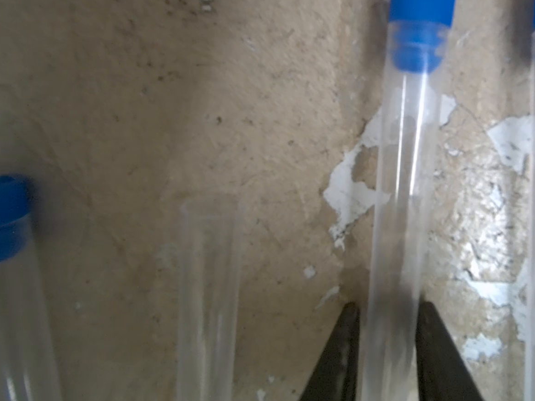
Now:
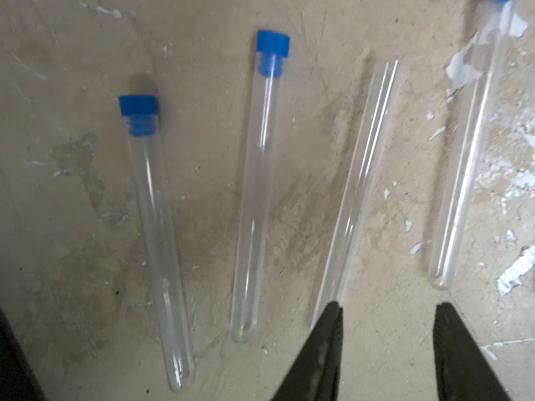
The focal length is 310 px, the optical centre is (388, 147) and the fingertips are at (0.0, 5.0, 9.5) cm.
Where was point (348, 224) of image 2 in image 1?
out of view
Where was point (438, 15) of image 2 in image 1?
[293, 103]
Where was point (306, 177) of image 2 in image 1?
[126, 387]
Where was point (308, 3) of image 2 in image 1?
[47, 106]
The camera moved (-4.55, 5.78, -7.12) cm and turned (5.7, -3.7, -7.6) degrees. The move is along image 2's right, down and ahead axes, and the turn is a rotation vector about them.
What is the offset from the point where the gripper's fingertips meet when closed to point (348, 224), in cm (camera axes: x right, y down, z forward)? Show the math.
Match in image 1: out of view, so can't triangulate
Depth by eye ≈ 17.1 cm
Right of the camera ≈ -2.2 cm
Down from the camera ≈ 4.0 cm
Offset = (right, down, depth) - fingertips = (-2.2, 4.0, 17.1) - (0.0, 5.0, 9.5) = (-2.2, -1.0, 7.6) cm
Between the fingers? no
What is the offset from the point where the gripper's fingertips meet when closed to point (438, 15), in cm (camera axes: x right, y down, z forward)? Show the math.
Match in image 1: (293, 103)
Lens distortion: small
Without the rotation = (293, 103) rotated by (-5.7, 3.7, 7.6) degrees = (320, 124)
Disparity in x = 320 - 438 = -118 px
Pixels from centre = 320 - 388 = -68 px
Depth = (focal length × move right - pixels from centre × move ahead) / disparity = (310 × (-4.55) - (-68) × (-7.12)) / (-118) = (-1410.5 - 484.16) / (-118) = -1894.66 / (-118) = 16.1 cm
Right of the camera ≈ 2.6 cm
Down from the camera ≈ -6.4 cm
Offset = (right, down, depth) - fingertips = (2.6, -6.4, 16.1) - (0.0, 5.0, 9.5) = (2.6, -11.4, 6.6) cm
Between the fingers? no
